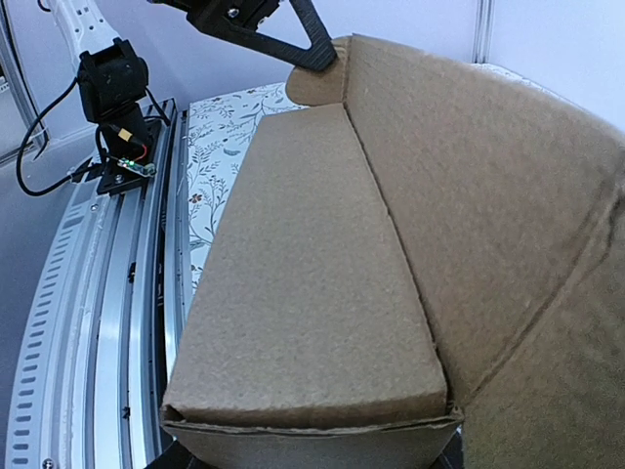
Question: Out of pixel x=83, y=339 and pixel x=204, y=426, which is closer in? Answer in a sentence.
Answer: From the camera's viewpoint, the closer of pixel x=83, y=339 and pixel x=204, y=426 is pixel x=204, y=426.

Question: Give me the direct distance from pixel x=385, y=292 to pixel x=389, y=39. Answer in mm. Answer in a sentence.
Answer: In the real scene, pixel x=385, y=292 and pixel x=389, y=39 are separated by 716mm, point to point.

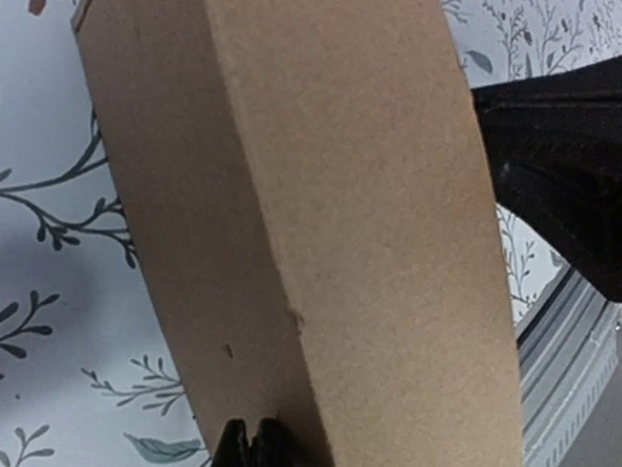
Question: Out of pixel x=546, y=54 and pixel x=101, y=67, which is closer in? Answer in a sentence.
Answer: From the camera's viewpoint, the closer of pixel x=546, y=54 and pixel x=101, y=67 is pixel x=101, y=67.

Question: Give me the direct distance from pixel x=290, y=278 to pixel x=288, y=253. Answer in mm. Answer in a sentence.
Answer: In the real scene, pixel x=290, y=278 and pixel x=288, y=253 are separated by 4mm, point to point.

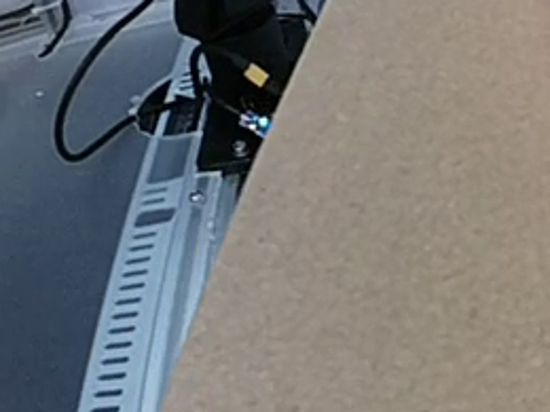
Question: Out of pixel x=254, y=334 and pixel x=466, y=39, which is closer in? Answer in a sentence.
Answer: From the camera's viewpoint, the closer of pixel x=254, y=334 and pixel x=466, y=39 is pixel x=254, y=334.

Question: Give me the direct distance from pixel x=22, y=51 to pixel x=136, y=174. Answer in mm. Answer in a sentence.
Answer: In the real scene, pixel x=22, y=51 and pixel x=136, y=174 are separated by 329mm, point to point.

